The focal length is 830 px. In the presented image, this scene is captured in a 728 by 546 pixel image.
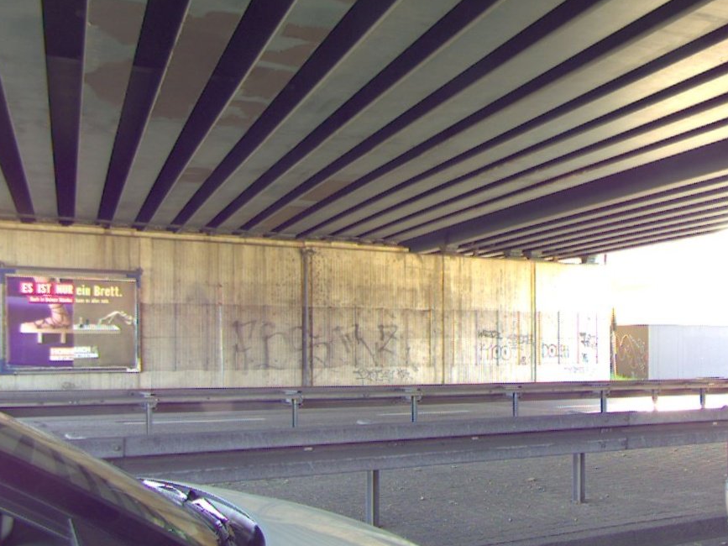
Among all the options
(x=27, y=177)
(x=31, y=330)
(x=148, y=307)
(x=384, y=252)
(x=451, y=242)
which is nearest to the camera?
(x=27, y=177)

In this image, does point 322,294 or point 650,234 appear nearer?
point 322,294

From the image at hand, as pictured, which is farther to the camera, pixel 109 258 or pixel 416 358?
pixel 416 358

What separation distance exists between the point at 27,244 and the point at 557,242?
19451 millimetres

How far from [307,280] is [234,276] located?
2.53 metres

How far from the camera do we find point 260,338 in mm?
26920

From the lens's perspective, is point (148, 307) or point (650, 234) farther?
point (650, 234)

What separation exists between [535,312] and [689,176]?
12733mm

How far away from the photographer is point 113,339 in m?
24.7

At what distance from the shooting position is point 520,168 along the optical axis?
62.0ft

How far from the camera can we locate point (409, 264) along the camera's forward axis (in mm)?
29755

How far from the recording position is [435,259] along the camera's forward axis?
30338mm

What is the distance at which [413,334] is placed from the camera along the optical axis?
29604 millimetres

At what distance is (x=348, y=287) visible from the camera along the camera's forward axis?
2852 cm

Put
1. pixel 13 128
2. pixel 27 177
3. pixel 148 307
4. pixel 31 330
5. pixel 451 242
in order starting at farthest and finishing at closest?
1. pixel 451 242
2. pixel 148 307
3. pixel 31 330
4. pixel 27 177
5. pixel 13 128

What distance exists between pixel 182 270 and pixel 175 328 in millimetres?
1700

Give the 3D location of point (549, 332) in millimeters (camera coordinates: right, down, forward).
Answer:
(7409, 2282, 32611)

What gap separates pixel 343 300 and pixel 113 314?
300 inches

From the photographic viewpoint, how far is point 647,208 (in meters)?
24.7

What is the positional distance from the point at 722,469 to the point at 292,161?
1401 cm

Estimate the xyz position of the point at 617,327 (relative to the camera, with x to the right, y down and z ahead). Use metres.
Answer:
(11.76, 2.42, 37.73)

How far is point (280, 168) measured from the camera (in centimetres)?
1865

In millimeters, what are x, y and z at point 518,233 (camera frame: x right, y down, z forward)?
(5592, -1368, 29855)
